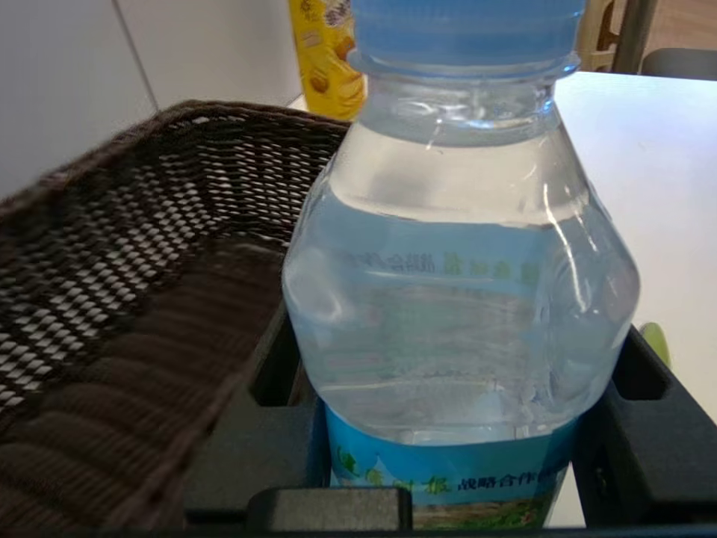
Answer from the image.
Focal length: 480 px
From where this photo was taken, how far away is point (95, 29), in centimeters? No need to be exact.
about 38 cm

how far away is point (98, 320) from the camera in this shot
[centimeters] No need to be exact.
about 34 cm

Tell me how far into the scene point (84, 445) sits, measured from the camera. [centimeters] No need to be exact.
about 28 cm

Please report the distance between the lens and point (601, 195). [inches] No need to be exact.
about 16 in

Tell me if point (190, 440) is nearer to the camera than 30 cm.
yep

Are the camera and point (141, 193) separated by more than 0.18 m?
yep

